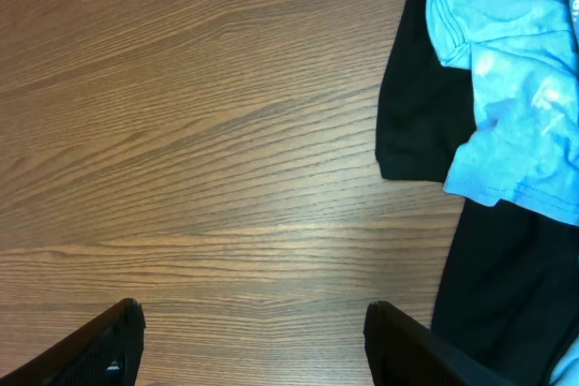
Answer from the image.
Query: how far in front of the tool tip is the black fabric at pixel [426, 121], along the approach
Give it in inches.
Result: approximately 8.4 in
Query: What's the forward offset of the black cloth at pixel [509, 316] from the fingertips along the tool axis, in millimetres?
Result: approximately 137 mm
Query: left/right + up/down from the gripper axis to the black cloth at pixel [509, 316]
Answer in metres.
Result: 0.203 m right; 0.133 m down
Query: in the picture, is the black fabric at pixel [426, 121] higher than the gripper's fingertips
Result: yes
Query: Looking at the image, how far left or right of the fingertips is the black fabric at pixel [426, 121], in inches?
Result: 5.6 in right
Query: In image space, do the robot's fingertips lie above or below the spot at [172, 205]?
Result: below
